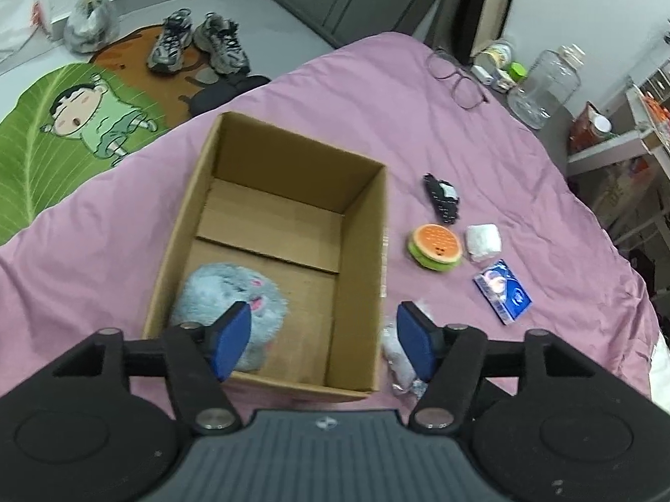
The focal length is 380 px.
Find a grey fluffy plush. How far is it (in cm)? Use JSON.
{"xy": [224, 292], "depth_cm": 24.5}
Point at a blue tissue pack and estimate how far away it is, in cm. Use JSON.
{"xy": [504, 289], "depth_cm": 41.1}
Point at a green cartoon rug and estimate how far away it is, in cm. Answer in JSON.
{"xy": [77, 120], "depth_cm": 81.0}
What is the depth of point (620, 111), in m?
0.800
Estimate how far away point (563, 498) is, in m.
0.034
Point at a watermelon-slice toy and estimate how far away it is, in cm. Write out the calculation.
Location: (435, 247)
Endpoints: (429, 269), (441, 225)
Size in the image = √((441 - 429)² + (269 - 225)²) = 46 px
True size ≈ 5.2 cm
Depth = focal length × true size / size in the image = 380 × 5.2 / 46 = 43.0 cm
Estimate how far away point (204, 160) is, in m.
0.267
